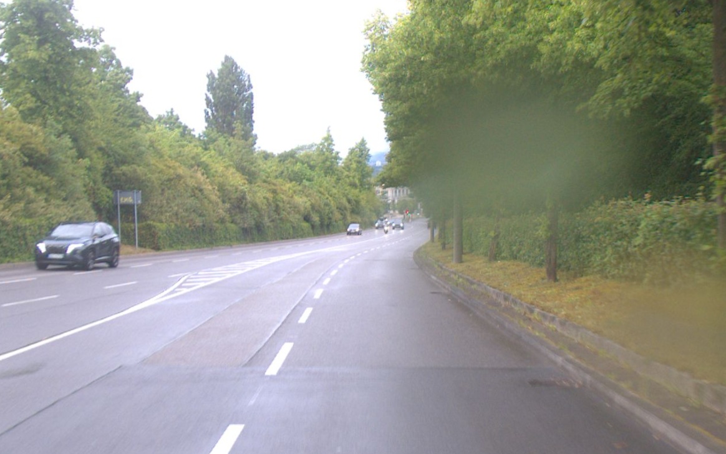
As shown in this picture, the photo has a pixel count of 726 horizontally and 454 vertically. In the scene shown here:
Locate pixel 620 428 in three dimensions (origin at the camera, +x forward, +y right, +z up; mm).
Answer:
(7984, 2056, -1535)

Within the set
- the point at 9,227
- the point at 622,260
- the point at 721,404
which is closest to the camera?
the point at 721,404

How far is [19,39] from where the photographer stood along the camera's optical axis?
5095 centimetres

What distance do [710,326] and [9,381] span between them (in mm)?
7427

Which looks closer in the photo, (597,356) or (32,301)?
(597,356)

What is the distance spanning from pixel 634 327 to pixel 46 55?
4264cm

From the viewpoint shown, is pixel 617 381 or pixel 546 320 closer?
pixel 617 381

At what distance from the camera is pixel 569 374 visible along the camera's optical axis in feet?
36.1

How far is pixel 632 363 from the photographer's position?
33.7 ft

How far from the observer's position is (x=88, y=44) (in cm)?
5150

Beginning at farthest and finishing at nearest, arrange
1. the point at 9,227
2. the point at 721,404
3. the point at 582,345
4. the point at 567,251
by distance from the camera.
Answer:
the point at 9,227
the point at 567,251
the point at 582,345
the point at 721,404

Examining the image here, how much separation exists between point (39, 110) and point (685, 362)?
46.6m

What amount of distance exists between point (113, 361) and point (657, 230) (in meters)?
7.79

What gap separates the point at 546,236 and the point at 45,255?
2095 cm

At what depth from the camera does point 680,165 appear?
2664 cm

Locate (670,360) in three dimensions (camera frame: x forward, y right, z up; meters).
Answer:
(9.41, 2.90, -1.20)

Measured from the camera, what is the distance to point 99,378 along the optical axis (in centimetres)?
1090

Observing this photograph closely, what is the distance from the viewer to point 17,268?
119 feet

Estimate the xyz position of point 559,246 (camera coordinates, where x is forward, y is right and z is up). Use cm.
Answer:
(2056, 402, -39)

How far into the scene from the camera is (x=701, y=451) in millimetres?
6790

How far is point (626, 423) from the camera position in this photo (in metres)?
8.25

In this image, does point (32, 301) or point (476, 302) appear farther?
point (32, 301)

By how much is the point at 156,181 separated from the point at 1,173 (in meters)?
18.0
